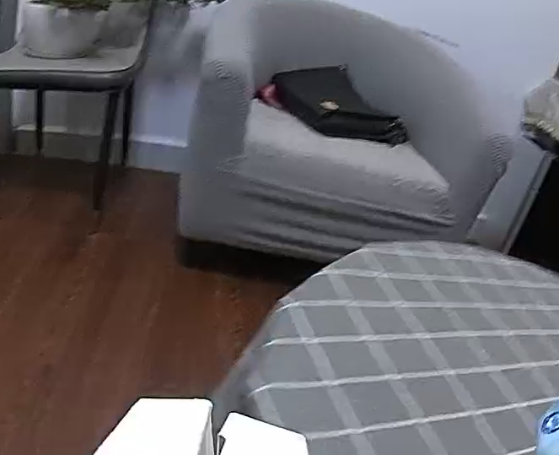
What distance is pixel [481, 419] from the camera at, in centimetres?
Around 26.0 centimetres.
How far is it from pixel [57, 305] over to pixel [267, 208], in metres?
The distance is about 0.498 metres.
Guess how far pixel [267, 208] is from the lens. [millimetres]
It's about 1131 millimetres away.
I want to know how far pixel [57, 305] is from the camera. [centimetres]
Estimated at 103.3 centimetres.
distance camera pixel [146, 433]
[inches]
Looks like 5.1 inches.
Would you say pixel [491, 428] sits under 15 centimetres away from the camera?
Nope
